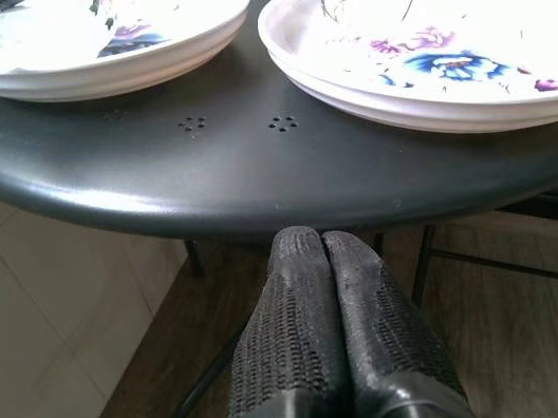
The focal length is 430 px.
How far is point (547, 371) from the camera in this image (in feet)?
2.644

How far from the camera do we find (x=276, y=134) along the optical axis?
0.233m

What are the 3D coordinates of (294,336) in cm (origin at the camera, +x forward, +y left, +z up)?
(6.3, -0.2, -1.9)

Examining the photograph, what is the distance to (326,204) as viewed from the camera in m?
0.193

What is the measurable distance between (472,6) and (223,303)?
31.02 inches

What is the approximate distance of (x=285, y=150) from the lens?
0.730 feet

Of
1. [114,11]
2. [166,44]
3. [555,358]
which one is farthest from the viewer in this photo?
[555,358]

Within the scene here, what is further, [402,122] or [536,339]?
[536,339]

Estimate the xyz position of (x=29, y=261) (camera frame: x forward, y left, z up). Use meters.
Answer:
(0.597, 0.340, -0.071)

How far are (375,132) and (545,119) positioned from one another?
79mm

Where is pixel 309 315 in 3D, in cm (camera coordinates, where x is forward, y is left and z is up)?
(6.6, -0.5, -1.6)

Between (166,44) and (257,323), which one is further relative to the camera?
(166,44)

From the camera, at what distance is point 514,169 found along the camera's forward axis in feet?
0.645

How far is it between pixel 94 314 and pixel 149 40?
0.594 m

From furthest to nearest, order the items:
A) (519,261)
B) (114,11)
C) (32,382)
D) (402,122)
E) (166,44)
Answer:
1. (519,261)
2. (32,382)
3. (114,11)
4. (166,44)
5. (402,122)

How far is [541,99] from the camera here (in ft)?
0.556

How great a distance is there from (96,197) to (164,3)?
0.212 m

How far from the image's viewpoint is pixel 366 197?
7.58 inches

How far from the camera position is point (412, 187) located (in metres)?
0.194

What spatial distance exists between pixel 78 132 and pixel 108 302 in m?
0.618

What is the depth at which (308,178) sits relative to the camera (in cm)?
20.4

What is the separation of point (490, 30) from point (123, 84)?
0.814 ft
